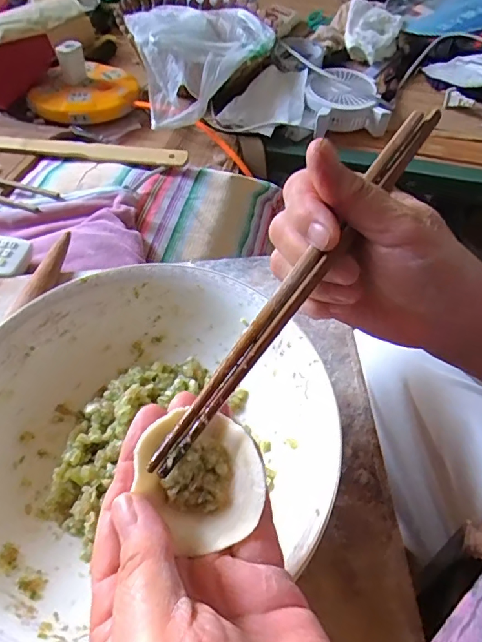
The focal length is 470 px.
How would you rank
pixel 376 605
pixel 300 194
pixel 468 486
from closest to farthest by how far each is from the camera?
pixel 300 194, pixel 376 605, pixel 468 486

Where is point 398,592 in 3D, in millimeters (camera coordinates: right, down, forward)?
(88, 151, 259)

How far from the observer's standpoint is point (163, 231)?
0.53 metres

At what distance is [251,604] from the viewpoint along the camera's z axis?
0.17m

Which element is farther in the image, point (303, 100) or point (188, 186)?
point (303, 100)

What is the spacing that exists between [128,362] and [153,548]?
0.20 m

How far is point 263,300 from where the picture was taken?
0.29 metres

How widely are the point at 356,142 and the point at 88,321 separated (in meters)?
0.57

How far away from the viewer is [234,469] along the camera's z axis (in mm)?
188

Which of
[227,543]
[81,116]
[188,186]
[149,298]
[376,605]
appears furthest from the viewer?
[81,116]

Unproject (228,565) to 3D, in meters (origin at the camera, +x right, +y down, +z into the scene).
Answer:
(-0.005, 0.092, 0.175)

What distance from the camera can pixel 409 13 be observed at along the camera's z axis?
84.0 cm

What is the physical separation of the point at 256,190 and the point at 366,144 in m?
0.22

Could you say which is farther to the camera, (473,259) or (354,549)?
(354,549)

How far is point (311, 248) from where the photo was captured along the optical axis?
0.22m

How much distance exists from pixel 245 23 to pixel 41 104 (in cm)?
35.6

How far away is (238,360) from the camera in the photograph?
0.646ft

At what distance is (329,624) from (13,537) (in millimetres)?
180

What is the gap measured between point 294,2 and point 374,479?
1085 millimetres

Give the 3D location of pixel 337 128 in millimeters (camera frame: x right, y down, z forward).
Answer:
(154, -306, 740)

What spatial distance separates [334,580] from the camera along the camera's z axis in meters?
0.26

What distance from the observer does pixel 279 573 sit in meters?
0.17

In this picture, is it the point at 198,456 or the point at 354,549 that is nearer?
the point at 198,456
